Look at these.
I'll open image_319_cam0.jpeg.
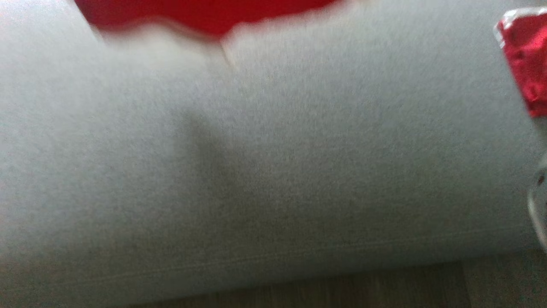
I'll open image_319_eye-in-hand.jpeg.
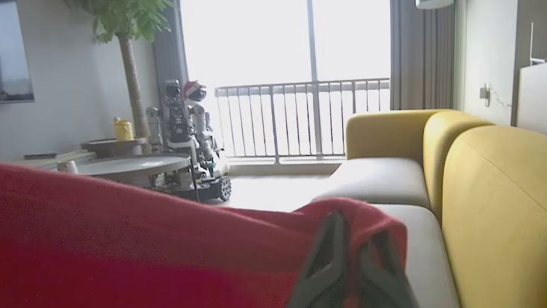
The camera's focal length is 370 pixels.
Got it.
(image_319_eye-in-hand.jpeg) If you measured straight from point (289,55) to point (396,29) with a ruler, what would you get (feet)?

The distance of point (289,55) from point (396,29) is about 3.8 feet.

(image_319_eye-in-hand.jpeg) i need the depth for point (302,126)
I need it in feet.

Seen from the camera, point (302,126) lies at a depth of 13.5 feet.

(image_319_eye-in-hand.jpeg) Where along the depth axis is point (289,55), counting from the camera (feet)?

The photo places point (289,55) at a depth of 13.3 feet.

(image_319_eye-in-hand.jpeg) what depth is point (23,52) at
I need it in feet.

The camera is separated from point (23,52) by 9.4 feet.

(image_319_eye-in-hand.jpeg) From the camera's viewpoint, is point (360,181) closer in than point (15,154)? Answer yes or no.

yes

